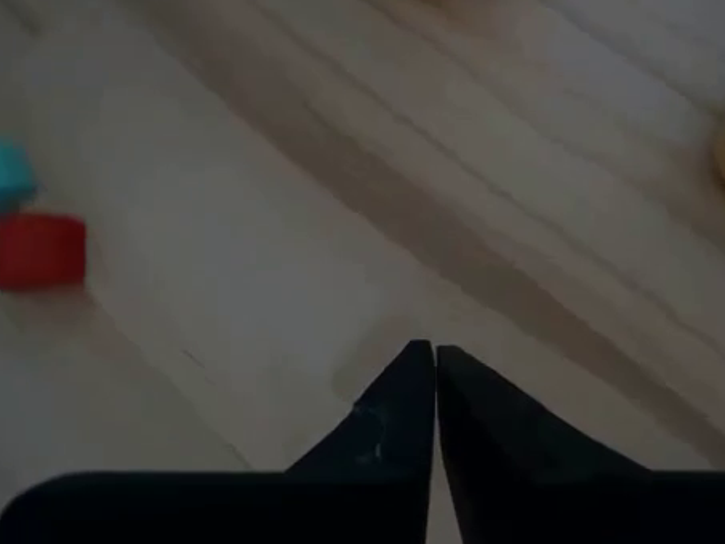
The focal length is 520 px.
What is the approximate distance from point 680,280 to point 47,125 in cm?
31.5

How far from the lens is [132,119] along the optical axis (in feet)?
0.887

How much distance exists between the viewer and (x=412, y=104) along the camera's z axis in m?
0.253

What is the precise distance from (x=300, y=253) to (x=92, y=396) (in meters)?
0.112

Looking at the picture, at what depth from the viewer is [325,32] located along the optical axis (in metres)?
0.269

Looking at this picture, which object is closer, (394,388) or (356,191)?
(394,388)

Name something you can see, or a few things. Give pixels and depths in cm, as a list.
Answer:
- red cube [40, 250]: 23.8 cm

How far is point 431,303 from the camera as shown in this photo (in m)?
0.229

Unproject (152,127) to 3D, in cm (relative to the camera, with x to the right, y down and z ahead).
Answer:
(-10.5, -7.3, 26.8)

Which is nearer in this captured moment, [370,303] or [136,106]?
[370,303]

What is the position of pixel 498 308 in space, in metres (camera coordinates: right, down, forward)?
(0.059, 0.016, 0.225)

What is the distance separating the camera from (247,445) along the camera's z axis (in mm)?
224

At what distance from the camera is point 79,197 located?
0.263 metres

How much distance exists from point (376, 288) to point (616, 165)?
12.4cm

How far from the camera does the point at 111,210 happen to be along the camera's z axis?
25.9cm

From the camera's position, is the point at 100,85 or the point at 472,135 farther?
the point at 100,85

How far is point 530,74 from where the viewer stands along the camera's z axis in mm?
250

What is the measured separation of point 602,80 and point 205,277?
8.26 inches
